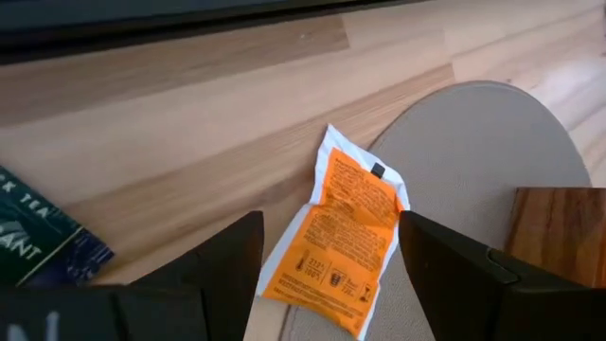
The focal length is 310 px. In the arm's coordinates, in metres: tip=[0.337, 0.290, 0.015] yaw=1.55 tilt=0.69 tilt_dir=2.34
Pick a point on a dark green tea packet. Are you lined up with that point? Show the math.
Dark green tea packet: at (38, 248)
Where the gripper would land if it went straight down: (312, 225)
Offset right in the picture ≈ -0.085 m
Offset up in the picture ≈ -0.005 m
Picture right, in the arm's axes = (cos(yaw), sin(yaw)) = (cos(1.55), sin(1.55)) = (0.021, 1.000)
Picture up, in the arm's axes = (-sin(yaw), cos(yaw)) = (-1.000, 0.021)
Move = offset right * picture right + offset up * picture up = -0.085 * (0.021, 1.000) + (-0.005) * (-1.000, 0.021) = (0.003, -0.085) m
Goal = tip + move = (0.337, 0.290) + (0.003, -0.085) = (0.340, 0.205) m
Distance to move = sqrt(0.003^2 + (-0.085)^2) = 0.085 m
Lined up (within 0.02 m)? 0.085 >= 0.02, so no
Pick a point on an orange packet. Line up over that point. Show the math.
Orange packet: at (343, 240)
Where the gripper would land if it went straight down: (312, 225)
Offset right in the picture ≈ 0.015 m
Offset up in the picture ≈ -0.007 m
Picture right, in the arm's axes = (cos(yaw), sin(yaw)) = (cos(1.55), sin(1.55)) = (0.021, 1.000)
Picture up, in the arm's axes = (-sin(yaw), cos(yaw)) = (-1.000, 0.021)
Move = offset right * picture right + offset up * picture up = 0.015 * (0.021, 1.000) + (-0.007) * (-1.000, 0.021) = (0.007, 0.015) m
Goal = tip + move = (0.337, 0.290) + (0.007, 0.015) = (0.344, 0.305) m
Distance to move = sqrt(0.007^2 + 0.015^2) = 0.017 m
Already lined up (within 0.02 m)? 0.017 < 0.02, so yes
